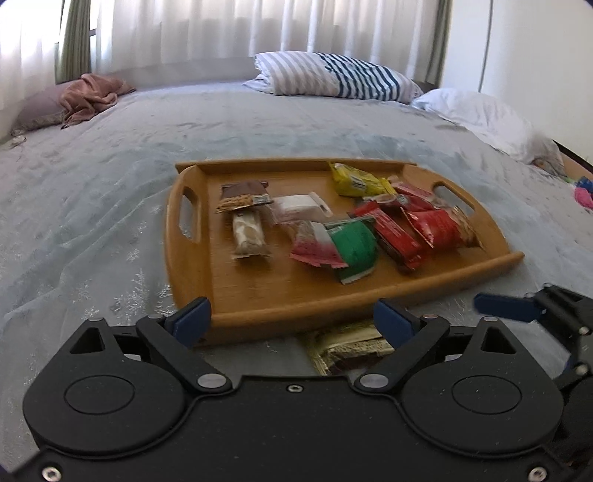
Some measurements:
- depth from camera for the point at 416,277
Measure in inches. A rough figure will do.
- 9 inches
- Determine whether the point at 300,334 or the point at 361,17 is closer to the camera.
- the point at 300,334
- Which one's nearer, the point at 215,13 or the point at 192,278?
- the point at 192,278
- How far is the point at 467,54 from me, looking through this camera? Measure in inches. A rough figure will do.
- 46 inches
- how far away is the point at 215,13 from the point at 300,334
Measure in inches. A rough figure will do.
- 66 inches
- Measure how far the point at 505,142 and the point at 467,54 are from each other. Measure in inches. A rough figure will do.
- 32 inches
